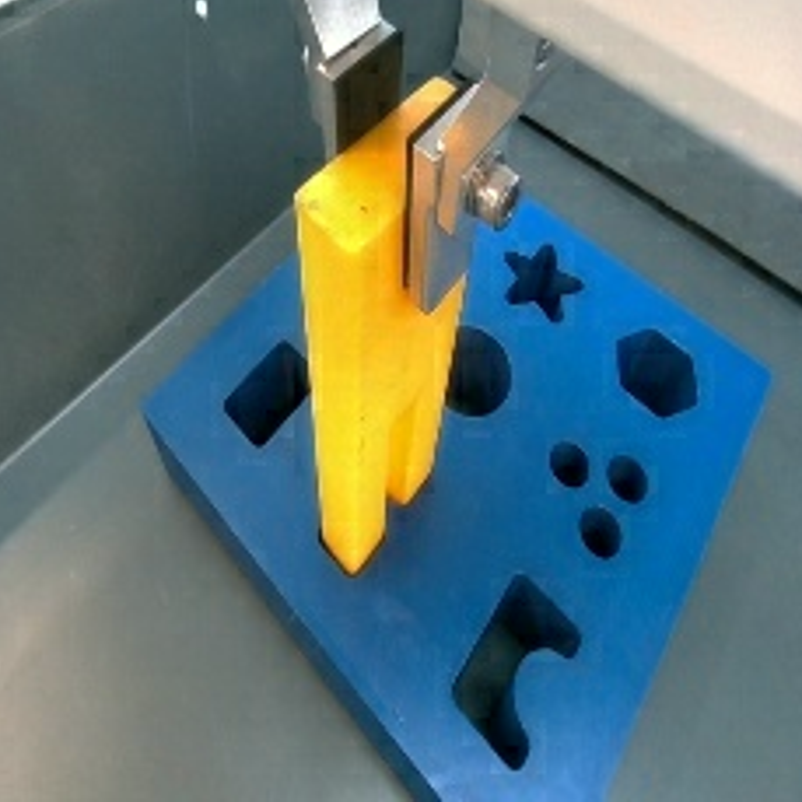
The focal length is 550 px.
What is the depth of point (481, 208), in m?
0.115
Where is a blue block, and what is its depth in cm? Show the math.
Location: (506, 635)
Edge pixels: (317, 656), (671, 301)
Size in the image = sqrt((671 - 317)^2 + (656 - 301)^2) = 501 px
True size: about 23.2 cm
Depth = focal length * true size / size in the image = 550 * 23.2 / 501 = 25.5 cm
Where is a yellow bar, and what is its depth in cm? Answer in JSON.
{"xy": [379, 369], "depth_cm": 16.0}
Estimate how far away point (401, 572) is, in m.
0.228
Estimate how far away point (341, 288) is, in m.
0.134
